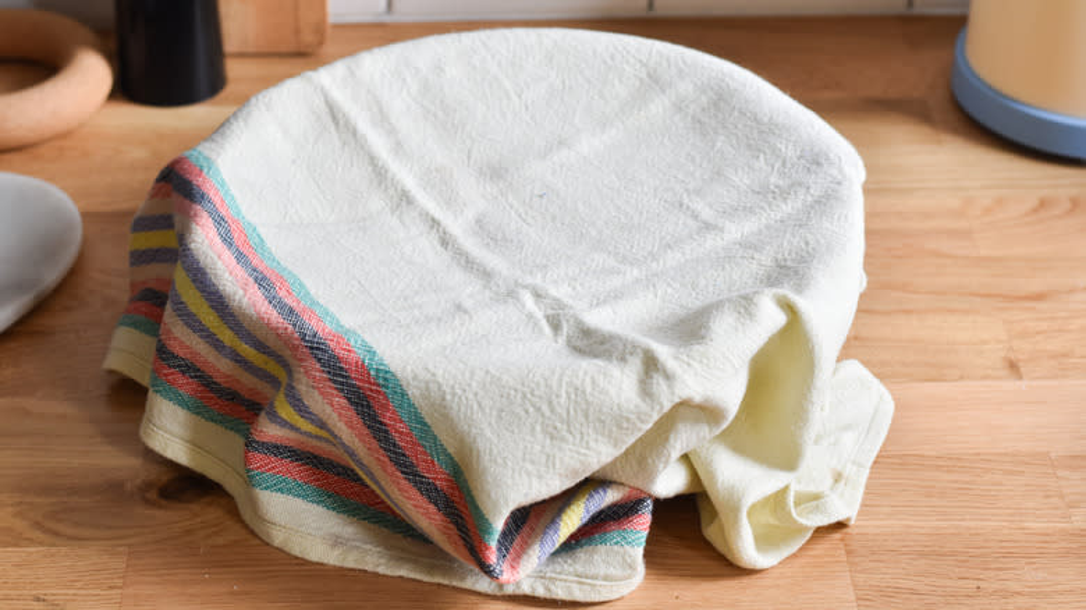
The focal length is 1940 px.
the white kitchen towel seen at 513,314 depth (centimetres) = 81.8
